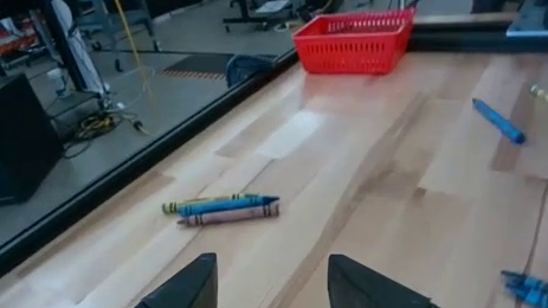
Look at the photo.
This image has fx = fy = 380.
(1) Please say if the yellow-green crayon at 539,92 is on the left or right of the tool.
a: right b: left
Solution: a
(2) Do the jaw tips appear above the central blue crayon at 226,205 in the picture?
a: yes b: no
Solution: b
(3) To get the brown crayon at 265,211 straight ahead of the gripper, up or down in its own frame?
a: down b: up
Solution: a
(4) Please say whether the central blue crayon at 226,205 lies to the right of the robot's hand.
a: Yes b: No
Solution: b
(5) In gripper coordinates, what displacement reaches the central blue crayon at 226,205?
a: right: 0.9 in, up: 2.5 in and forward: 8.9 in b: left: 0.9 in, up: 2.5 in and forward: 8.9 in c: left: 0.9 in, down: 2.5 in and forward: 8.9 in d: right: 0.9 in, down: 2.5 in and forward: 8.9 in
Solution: c
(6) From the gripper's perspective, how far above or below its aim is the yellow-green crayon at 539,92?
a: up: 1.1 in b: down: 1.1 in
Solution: a
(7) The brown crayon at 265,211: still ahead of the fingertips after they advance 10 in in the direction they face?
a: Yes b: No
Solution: b
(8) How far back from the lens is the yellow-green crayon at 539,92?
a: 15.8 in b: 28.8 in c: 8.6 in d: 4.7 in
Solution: a
